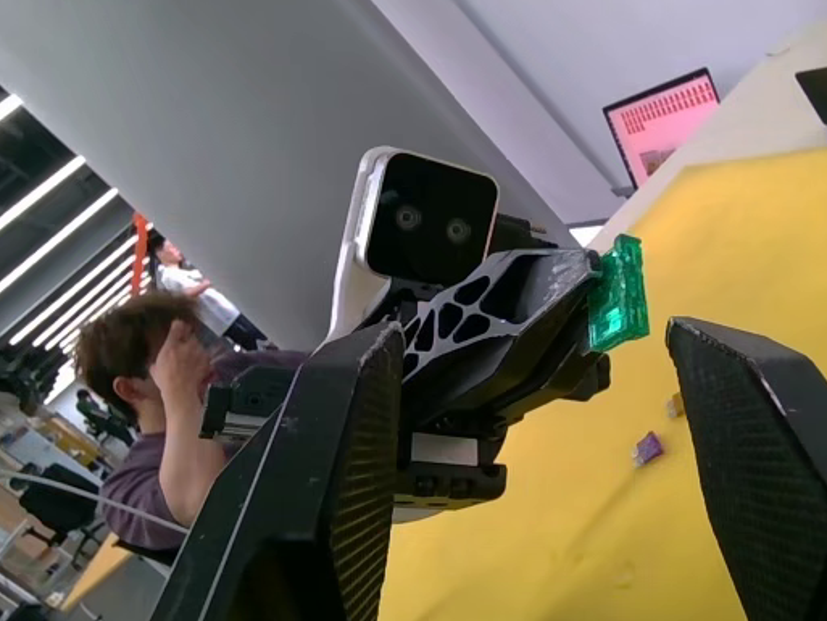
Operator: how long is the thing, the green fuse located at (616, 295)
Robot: I make the green fuse located at (616, 295) about 1.8 centimetres.
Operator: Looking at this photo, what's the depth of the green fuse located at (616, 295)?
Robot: Approximately 10.3 centimetres.
